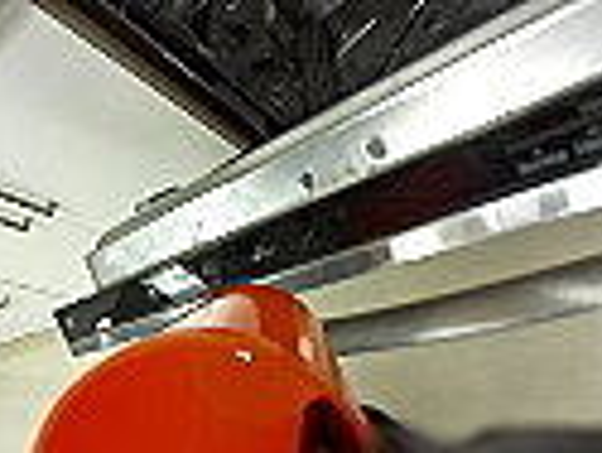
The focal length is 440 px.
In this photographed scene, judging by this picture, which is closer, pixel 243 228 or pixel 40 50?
pixel 243 228

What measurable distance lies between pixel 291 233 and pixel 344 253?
32mm

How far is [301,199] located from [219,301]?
3.22 inches

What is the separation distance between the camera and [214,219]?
27.1 cm

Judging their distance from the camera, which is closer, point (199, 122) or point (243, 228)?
point (243, 228)

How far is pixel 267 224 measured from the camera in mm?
252

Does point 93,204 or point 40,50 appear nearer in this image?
point 40,50

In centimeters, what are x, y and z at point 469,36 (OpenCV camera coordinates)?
(8.5, -9.7, 22.7)

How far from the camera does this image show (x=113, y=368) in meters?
0.137

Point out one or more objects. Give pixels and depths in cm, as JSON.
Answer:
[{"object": "orange bowl", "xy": [195, 387], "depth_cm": 15.8}]

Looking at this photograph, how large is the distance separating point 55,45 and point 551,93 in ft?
1.862

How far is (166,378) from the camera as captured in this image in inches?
5.96

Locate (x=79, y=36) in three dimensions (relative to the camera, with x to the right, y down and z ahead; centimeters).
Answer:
(-27.8, -23.9, 52.8)

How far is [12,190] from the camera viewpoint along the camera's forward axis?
806mm

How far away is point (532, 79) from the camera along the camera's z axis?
0.183 m

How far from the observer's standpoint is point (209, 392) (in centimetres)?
16.1

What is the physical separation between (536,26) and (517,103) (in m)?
0.031

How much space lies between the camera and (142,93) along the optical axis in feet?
2.029
